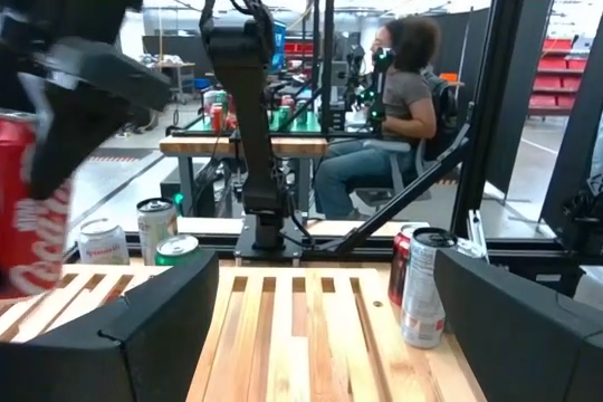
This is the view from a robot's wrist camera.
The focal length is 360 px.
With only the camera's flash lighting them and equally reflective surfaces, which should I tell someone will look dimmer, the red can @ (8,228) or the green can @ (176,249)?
the green can
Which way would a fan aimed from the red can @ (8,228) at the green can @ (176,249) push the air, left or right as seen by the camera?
right
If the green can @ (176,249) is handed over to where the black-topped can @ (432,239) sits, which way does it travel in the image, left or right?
right
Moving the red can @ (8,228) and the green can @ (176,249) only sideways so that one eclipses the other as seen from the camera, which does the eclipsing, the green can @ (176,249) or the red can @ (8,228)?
the red can
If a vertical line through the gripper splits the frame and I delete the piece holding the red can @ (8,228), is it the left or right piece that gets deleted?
left
